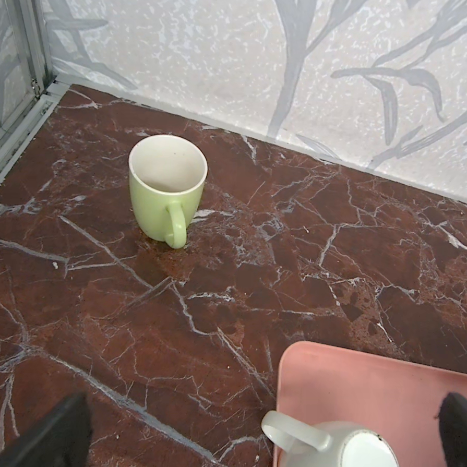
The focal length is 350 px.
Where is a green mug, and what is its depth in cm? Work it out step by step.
Location: (167, 165)
Endpoints: (147, 234), (177, 136)
Apparent span = √((177 − 147)² + (234 − 136)²) = 102 px
Real span ≈ 11.2 cm
Depth = focal length × real span / apparent span = 350 × 11.2 / 102 = 38.4 cm
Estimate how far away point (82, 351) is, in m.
0.347
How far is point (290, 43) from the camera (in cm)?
52.7
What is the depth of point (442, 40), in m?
0.513
